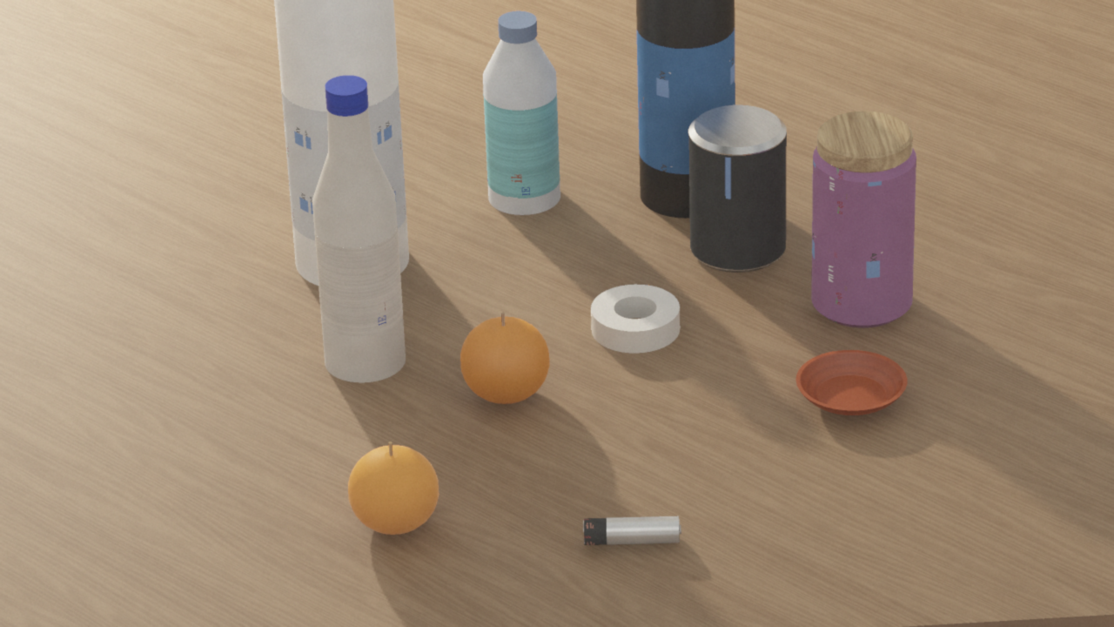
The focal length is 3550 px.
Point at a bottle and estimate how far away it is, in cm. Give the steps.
Pixel: (521, 120)
Edge pixels: (517, 11), (525, 214)
Apparent size = √((525 − 517)² + (214 − 11)²) = 203 px
Physical size ≈ 16.4 cm
Distance = focal length × physical size / apparent size = 3550 × 16.4 / 203 = 286.8 cm
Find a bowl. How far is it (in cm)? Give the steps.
Pixel: (851, 381)
Edge pixels: (796, 382), (906, 382)
Apparent size = 906 − 796 = 110 px
Physical size ≈ 7.9 cm
Distance = focal length × physical size / apparent size = 3550 × 7.9 / 110 = 255.0 cm
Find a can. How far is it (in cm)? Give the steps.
Pixel: (737, 188)
Edge pixels: (738, 105), (738, 272)
Apparent size = 272 − 105 = 167 px
Physical size ≈ 12.7 cm
Distance = focal length × physical size / apparent size = 3550 × 12.7 / 167 = 270.0 cm
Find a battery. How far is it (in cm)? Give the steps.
Pixel: (632, 530)
Edge pixels: (584, 531), (680, 529)
Apparent size = √((680 − 584)² + (531 − 529)²) = 96 px
Physical size ≈ 6.6 cm
Distance = focal length × physical size / apparent size = 3550 × 6.6 / 96 = 244.1 cm
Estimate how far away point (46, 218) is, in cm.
281.8
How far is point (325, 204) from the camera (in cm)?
253.3
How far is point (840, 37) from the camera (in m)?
3.039
